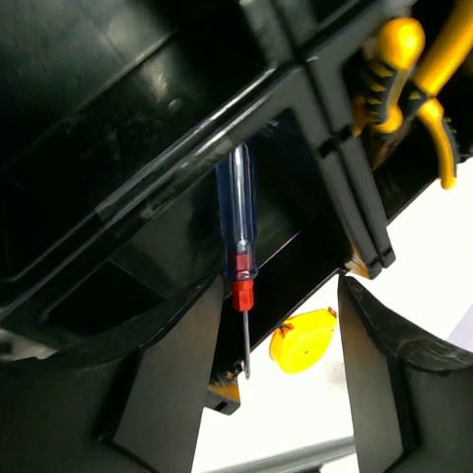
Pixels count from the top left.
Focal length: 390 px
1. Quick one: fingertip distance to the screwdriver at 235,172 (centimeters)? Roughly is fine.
8
